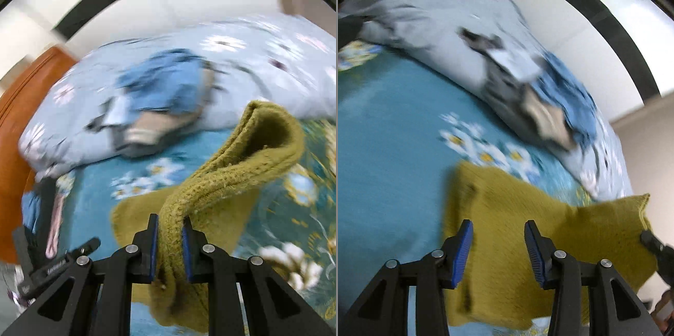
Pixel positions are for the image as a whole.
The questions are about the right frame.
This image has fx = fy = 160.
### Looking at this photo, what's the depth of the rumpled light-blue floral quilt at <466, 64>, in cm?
30.8

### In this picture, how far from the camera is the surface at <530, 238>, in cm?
9.6

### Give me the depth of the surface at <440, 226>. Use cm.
20.6

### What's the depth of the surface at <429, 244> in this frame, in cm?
18.6

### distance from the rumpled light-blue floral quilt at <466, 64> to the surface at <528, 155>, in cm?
26.5

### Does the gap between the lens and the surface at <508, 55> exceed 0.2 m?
Yes

